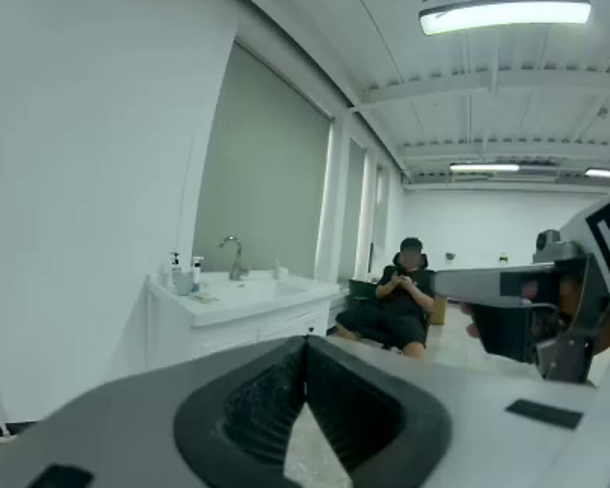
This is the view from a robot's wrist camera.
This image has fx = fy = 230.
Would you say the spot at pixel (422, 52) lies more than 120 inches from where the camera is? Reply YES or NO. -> NO.
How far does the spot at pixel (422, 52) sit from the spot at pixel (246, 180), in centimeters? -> They're about 199.7 centimeters apart.
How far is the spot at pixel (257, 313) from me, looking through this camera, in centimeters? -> The depth is 92.8 centimeters.
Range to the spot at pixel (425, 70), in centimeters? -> About 179.3 centimeters.
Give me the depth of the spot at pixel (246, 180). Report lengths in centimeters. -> About 164.0 centimeters from the camera.
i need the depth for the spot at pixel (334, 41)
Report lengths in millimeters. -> 1626 millimeters from the camera.
